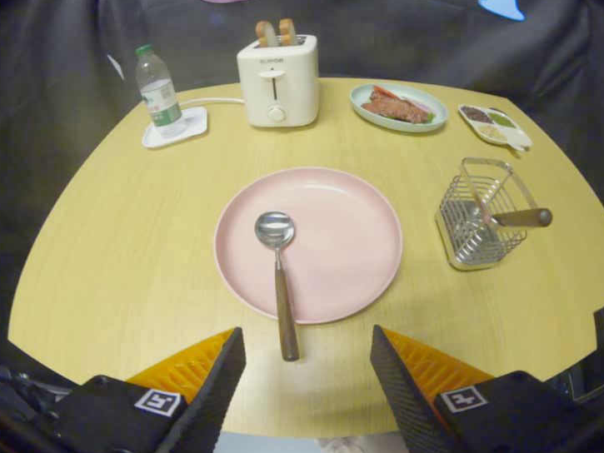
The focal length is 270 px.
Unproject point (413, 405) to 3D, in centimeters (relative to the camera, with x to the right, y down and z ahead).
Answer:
(3.8, 7.2, 6.9)

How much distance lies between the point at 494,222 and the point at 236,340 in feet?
0.735

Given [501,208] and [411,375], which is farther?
[501,208]

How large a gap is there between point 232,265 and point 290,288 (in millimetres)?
68

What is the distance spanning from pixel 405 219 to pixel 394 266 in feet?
0.324

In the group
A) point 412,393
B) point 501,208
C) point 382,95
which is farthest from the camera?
point 382,95

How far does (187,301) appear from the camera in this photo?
272 millimetres

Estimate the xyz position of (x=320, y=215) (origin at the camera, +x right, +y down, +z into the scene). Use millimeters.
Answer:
(22, -16, 329)

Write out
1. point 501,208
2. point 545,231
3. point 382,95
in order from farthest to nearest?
1. point 382,95
2. point 545,231
3. point 501,208

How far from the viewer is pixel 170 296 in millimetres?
275

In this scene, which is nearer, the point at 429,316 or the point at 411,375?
the point at 411,375

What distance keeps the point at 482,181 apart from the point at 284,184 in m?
0.258

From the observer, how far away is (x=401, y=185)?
0.371 meters

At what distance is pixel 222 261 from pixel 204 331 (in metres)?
0.087

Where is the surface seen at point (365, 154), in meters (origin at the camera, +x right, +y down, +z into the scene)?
(0.100, -0.133, 0.415)

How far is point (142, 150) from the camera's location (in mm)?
452

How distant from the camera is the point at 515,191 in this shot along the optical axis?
14.03 inches

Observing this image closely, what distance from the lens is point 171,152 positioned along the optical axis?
1.436 feet

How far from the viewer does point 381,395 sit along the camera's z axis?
0.649 ft

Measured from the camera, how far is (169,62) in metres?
0.606

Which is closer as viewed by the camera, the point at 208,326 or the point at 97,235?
the point at 208,326

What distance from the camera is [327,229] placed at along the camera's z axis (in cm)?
31.7

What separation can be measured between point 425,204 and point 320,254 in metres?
0.171
